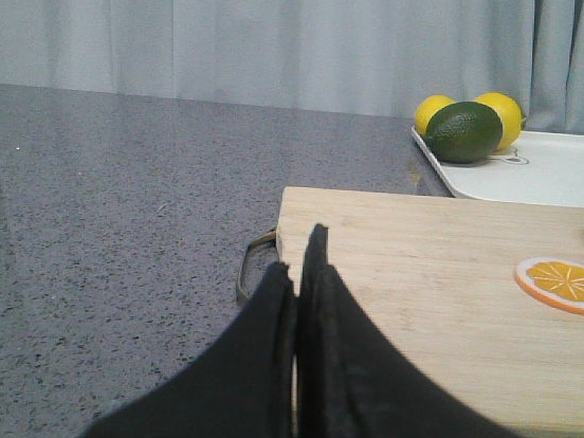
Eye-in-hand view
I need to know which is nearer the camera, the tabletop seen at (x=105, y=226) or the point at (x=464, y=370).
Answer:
The point at (x=464, y=370) is closest.
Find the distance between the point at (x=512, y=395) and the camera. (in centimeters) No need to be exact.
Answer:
Around 22 cm.
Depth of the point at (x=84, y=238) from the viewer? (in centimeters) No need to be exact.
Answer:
Roughly 35 cm from the viewpoint.
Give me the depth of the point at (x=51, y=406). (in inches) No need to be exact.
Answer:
It's about 9 in away.
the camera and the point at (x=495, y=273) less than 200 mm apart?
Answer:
no
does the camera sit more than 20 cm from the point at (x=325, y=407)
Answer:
no
